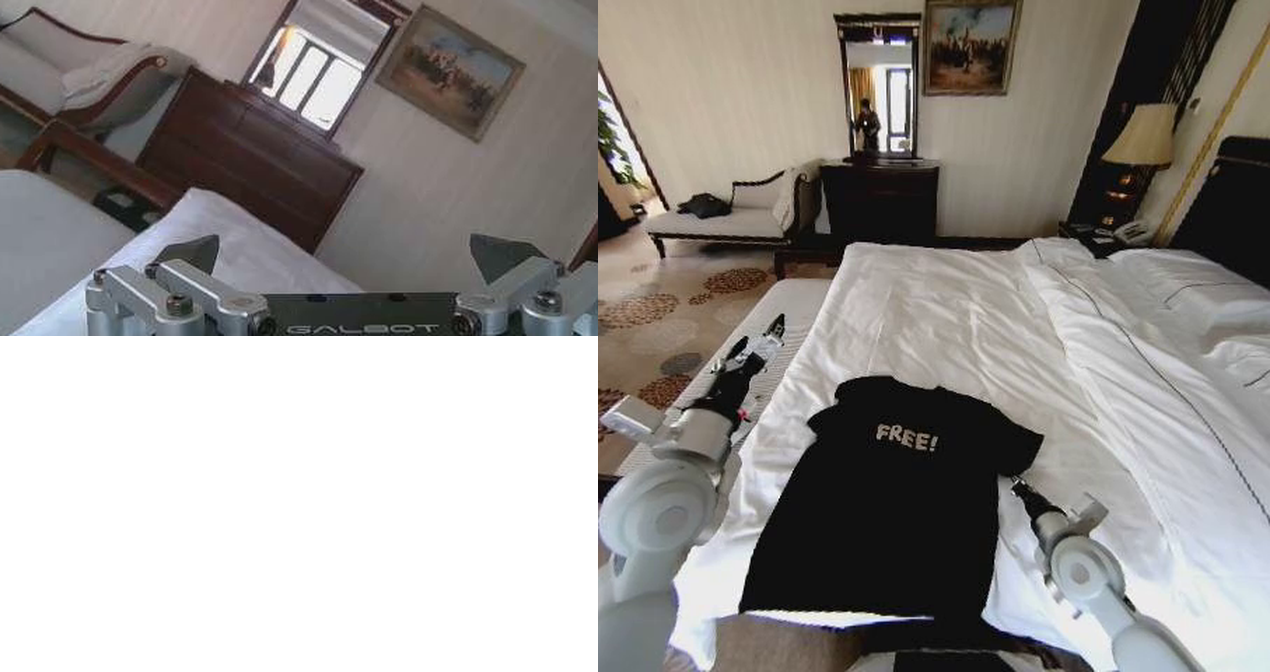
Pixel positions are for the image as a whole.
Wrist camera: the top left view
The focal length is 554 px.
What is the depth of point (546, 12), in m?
3.653
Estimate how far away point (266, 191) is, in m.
3.197
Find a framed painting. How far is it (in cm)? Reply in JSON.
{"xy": [450, 69], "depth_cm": 365.2}
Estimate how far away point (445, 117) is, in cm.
365.7
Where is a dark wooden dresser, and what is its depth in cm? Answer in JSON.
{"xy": [247, 170], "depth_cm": 319.3}
